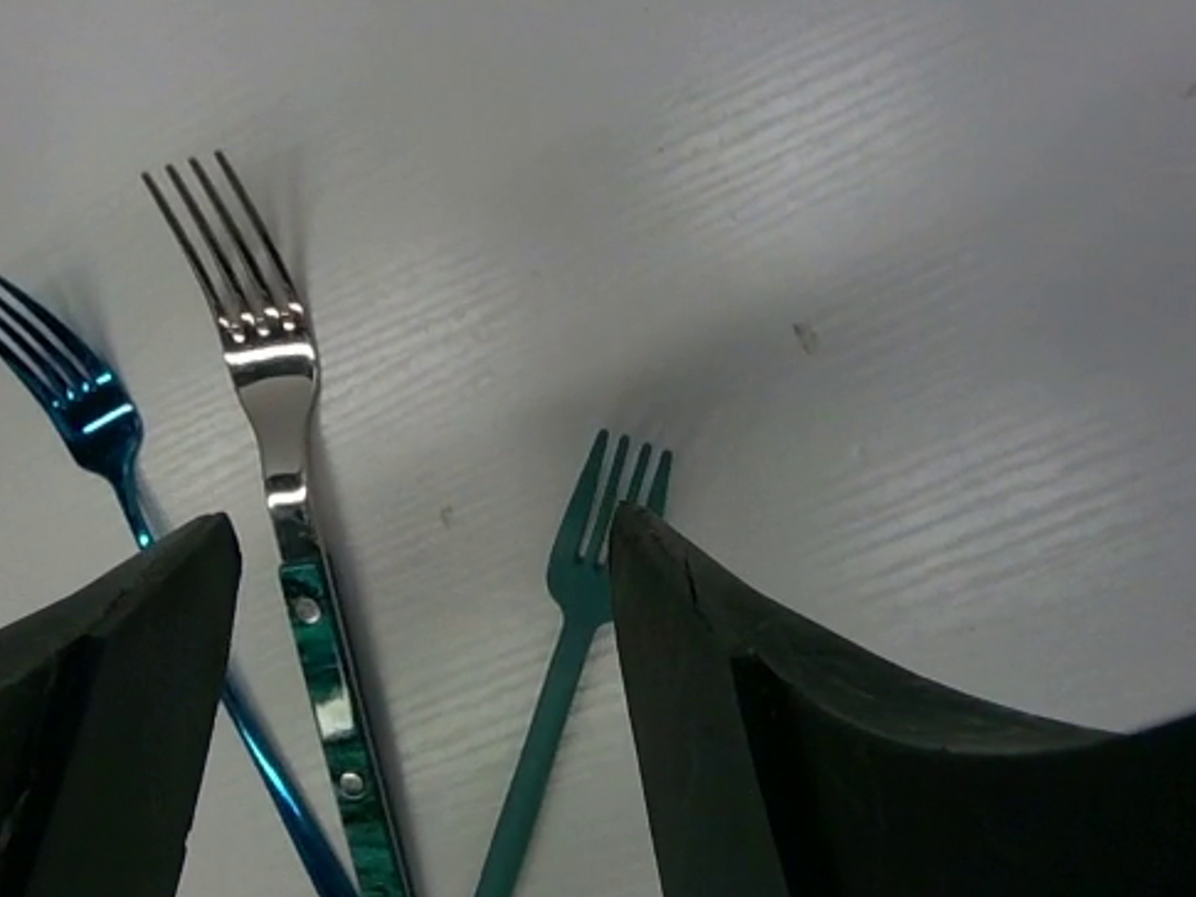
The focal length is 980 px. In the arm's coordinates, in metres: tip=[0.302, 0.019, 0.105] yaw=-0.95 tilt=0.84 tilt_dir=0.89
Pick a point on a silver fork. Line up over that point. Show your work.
Silver fork: at (250, 292)
Going straight down, the gripper lands at: (536, 464)
Offset right in the image ≈ -0.071 m
Offset up in the image ≈ 0.042 m
Image right, in the arm's axes = (cos(yaw), sin(yaw)) = (cos(-0.95), sin(-0.95)) = (0.582, -0.813)
Image up, in the arm's axes = (-sin(yaw), cos(yaw)) = (0.813, 0.582)
Move = offset right * image right + offset up * image up = -0.071 * (0.582, -0.813) + 0.042 * (0.813, 0.582) = (-0.007, 0.082) m
Target = tip + move = (0.302, 0.019) + (-0.007, 0.082) = (0.295, 0.101) m
Distance to move = sqrt((-0.007)^2 + 0.082^2) = 0.082 m
Lined up before moving (within 0.02 m)? 0.082 >= 0.02, so no
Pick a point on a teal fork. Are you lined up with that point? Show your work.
Teal fork: at (580, 585)
Going straight down, the gripper lands at: (536, 464)
Offset right in the image ≈ 0.010 m
Offset up in the image ≈ -0.029 m
Image right, in the arm's axes = (cos(yaw), sin(yaw)) = (cos(-0.95), sin(-0.95)) = (0.582, -0.813)
Image up, in the arm's axes = (-sin(yaw), cos(yaw)) = (0.813, 0.582)
Move = offset right * image right + offset up * image up = 0.010 * (0.582, -0.813) + (-0.029) * (0.813, 0.582) = (-0.018, -0.025) m
Target = tip + move = (0.302, 0.019) + (-0.018, -0.025) = (0.284, -0.006) m
Distance to move = sqrt((-0.018)^2 + (-0.025)^2) = 0.031 m
Lined up (within 0.02 m)? 0.031 >= 0.02, so no
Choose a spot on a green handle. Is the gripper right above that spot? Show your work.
Green handle: at (519, 814)
Going straight down, the gripper lands at: (536, 464)
Offset right in the image ≈ -0.005 m
Offset up in the image ≈ -0.088 m
Image right, in the arm's axes = (cos(yaw), sin(yaw)) = (cos(-0.95), sin(-0.95)) = (0.582, -0.813)
Image up, in the arm's axes = (-sin(yaw), cos(yaw)) = (0.813, 0.582)
Move = offset right * image right + offset up * image up = -0.005 * (0.582, -0.813) + (-0.088) * (0.813, 0.582) = (-0.074, -0.047) m
Target = tip + move = (0.302, 0.019) + (-0.074, -0.047) = (0.228, -0.028) m
Distance to move = sqrt((-0.074)^2 + (-0.047)^2) = 0.088 m
Lined up (within 0.02 m)? 0.088 >= 0.02, so no
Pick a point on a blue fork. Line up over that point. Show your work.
Blue fork: at (70, 378)
Going straight down, the gripper lands at: (536, 464)
Offset right in the image ≈ -0.123 m
Offset up in the image ≈ 0.020 m
Image right, in the arm's axes = (cos(yaw), sin(yaw)) = (cos(-0.95), sin(-0.95)) = (0.582, -0.813)
Image up, in the arm's axes = (-sin(yaw), cos(yaw)) = (0.813, 0.582)
Move = offset right * image right + offset up * image up = -0.123 * (0.582, -0.813) + 0.020 * (0.813, 0.582) = (-0.055, 0.112) m
Target = tip + move = (0.302, 0.019) + (-0.055, 0.112) = (0.247, 0.131) m
Distance to move = sqrt((-0.055)^2 + 0.112^2) = 0.125 m
Lined up before moving (within 0.02 m)? 0.125 >= 0.02, so no
